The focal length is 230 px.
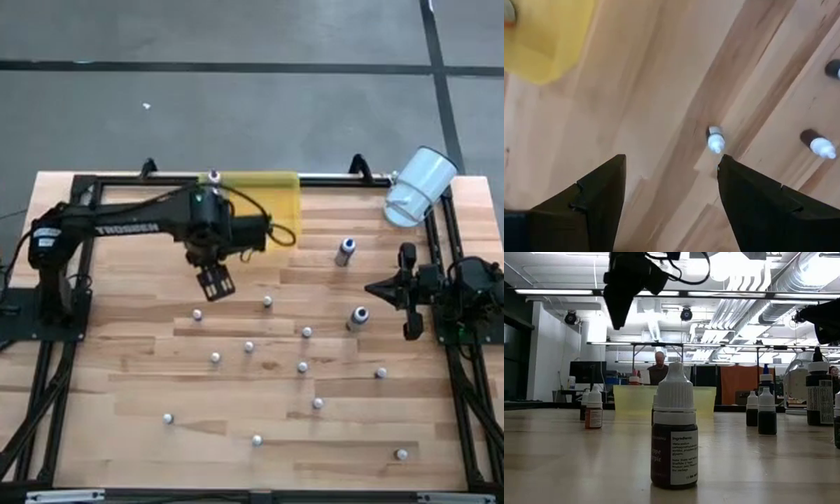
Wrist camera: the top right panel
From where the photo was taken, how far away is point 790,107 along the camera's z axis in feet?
0.861

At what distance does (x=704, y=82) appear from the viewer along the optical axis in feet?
0.852

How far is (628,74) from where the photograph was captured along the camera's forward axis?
263mm

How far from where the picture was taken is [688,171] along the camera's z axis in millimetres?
303

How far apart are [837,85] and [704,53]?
0.474 ft

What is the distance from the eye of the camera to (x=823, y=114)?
26.3 cm

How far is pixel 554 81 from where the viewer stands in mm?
273

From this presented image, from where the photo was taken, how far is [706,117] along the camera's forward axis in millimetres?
274

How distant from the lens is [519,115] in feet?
0.961

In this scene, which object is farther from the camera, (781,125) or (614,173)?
(781,125)

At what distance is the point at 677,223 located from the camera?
0.337 m

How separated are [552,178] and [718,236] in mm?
263

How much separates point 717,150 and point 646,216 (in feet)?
0.553

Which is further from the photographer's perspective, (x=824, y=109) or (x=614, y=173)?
(x=824, y=109)

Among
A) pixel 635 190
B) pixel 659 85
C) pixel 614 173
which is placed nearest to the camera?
pixel 614 173

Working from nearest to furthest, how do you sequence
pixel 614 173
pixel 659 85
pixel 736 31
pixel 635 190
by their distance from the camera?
1. pixel 614 173
2. pixel 736 31
3. pixel 659 85
4. pixel 635 190

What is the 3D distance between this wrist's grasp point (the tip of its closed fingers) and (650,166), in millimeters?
201

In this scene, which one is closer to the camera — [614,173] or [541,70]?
[614,173]

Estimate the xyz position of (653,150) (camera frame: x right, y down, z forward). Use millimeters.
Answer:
(-26, 33, 296)

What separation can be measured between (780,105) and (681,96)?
11.1 centimetres

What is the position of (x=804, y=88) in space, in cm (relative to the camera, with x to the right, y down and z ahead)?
(14.2, -4.0, 25.4)

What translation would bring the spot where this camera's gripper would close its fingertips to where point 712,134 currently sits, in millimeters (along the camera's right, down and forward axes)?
(43, -10, 147)

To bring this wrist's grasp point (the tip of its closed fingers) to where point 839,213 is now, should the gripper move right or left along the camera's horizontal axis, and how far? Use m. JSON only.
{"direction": "right", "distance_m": 0.044}

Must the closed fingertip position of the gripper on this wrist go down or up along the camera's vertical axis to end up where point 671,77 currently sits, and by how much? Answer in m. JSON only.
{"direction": "up", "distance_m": 0.075}

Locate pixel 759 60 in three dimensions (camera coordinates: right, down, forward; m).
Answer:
(0.092, -0.069, 0.247)

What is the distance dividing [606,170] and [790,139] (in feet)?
0.829

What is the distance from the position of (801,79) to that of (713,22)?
0.112 metres
